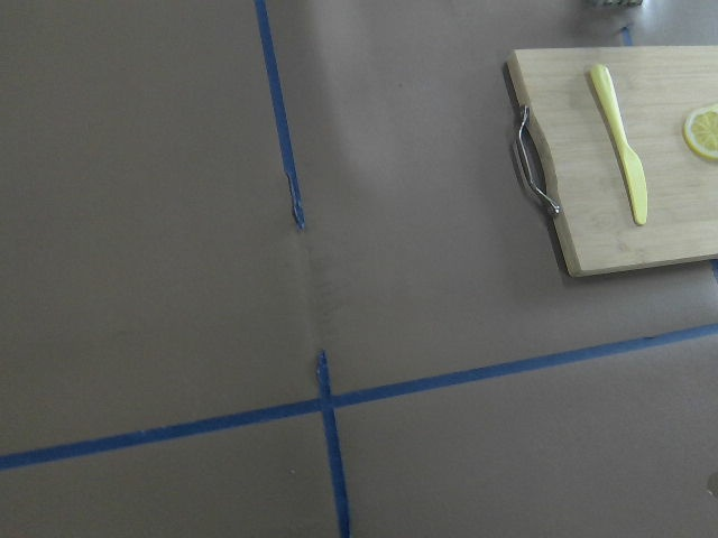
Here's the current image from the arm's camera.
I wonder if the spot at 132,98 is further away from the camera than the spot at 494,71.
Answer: no
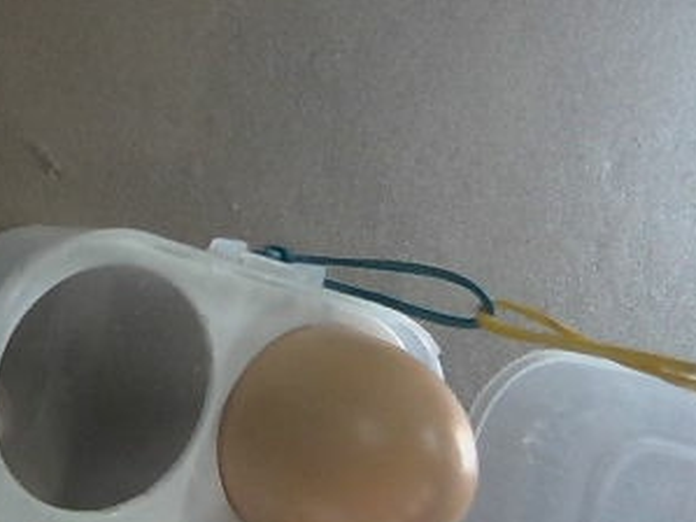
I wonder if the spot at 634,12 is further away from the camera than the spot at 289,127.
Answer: yes
